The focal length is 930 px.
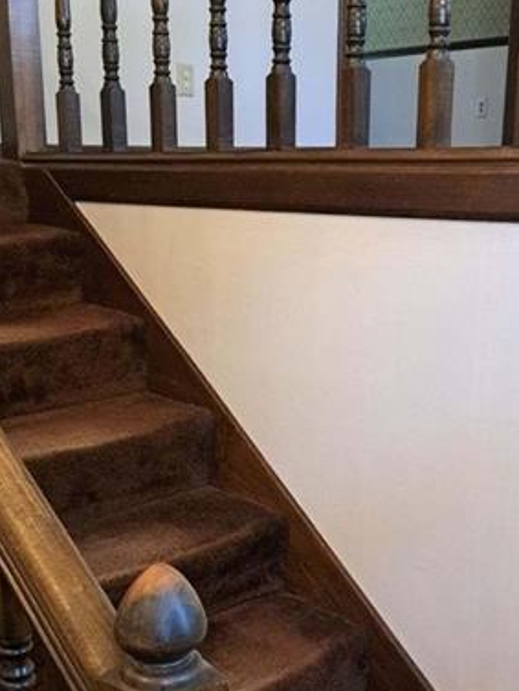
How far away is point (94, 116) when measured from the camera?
10.5 feet

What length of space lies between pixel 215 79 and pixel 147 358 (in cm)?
67

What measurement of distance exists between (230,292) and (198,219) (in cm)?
18

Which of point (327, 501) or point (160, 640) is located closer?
point (160, 640)

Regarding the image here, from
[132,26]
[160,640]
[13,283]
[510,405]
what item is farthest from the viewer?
[132,26]

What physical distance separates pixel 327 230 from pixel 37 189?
1.01 metres

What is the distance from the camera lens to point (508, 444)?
1.59m

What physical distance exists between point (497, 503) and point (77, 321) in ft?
3.68

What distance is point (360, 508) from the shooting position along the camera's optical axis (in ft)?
6.07

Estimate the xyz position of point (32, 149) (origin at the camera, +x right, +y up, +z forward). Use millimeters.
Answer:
(-610, 521, 2542)

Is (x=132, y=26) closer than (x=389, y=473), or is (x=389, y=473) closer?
(x=389, y=473)

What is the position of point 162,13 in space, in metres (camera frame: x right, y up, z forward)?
(-0.22, 0.73, 2.13)

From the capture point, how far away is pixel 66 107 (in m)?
2.44

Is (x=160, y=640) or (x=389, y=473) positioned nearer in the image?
(x=160, y=640)

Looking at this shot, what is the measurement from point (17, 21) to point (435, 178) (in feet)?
4.51

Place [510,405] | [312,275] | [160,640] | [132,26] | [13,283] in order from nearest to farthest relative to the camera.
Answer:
[160,640]
[510,405]
[312,275]
[13,283]
[132,26]

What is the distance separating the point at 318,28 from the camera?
3422 mm

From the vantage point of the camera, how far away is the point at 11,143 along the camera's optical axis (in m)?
2.56

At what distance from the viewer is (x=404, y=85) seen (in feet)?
15.3

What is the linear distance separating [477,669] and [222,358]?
0.87 m

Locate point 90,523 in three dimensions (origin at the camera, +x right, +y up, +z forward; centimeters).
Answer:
(-36, -38, 193)

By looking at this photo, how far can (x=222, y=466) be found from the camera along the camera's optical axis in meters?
2.13

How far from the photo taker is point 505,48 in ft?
13.1
